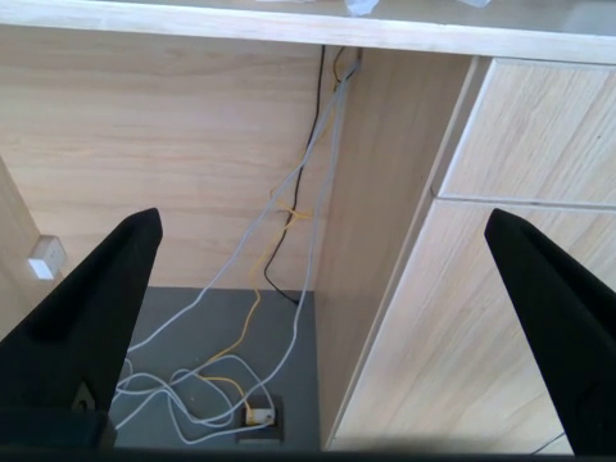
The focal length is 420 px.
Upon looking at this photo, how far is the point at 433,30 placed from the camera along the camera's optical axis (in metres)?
0.28

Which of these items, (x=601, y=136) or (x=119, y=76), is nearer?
(x=601, y=136)

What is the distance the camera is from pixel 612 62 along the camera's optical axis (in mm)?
292

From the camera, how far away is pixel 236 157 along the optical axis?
931mm

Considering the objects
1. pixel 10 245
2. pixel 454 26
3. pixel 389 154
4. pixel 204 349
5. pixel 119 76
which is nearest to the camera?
pixel 454 26

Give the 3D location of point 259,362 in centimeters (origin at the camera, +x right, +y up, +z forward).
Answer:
(-12.5, -34.5, 110.5)

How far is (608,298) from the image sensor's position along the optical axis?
0.304ft

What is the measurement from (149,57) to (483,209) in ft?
2.18

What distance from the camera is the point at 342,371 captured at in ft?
2.52

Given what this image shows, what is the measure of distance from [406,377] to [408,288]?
0.22 metres

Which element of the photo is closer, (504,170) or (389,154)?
(504,170)

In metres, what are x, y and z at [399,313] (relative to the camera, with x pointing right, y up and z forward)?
(0.108, -0.099, 0.505)

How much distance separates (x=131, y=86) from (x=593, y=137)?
0.76m

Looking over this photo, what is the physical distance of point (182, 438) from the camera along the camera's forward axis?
3.221ft

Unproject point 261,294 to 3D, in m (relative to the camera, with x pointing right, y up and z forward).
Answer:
(-0.135, -0.186, 1.227)

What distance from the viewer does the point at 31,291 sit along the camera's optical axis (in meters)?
1.04

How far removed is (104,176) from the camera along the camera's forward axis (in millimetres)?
960

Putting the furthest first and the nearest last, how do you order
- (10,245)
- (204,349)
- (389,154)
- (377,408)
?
(204,349), (10,245), (377,408), (389,154)

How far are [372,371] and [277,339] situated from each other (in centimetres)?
57.1

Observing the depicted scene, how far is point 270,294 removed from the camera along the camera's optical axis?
1.23m

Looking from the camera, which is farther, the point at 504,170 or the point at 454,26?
the point at 504,170

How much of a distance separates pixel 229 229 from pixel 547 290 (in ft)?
3.32

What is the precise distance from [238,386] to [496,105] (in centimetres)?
87.9
